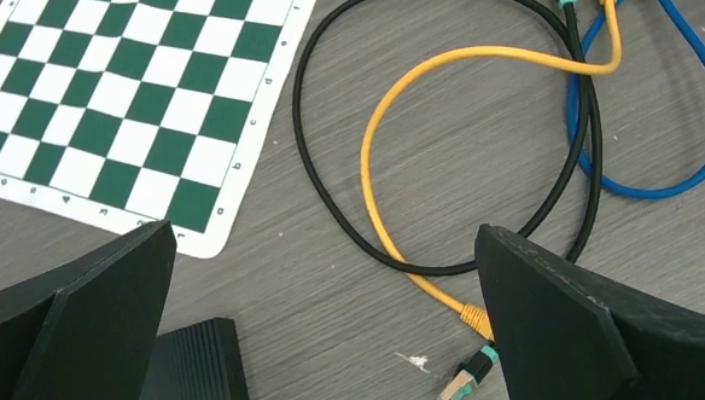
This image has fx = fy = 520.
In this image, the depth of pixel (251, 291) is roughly 36.7 cm.
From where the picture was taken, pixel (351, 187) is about 37.6 cm away.
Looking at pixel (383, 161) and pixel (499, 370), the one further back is pixel (383, 161).
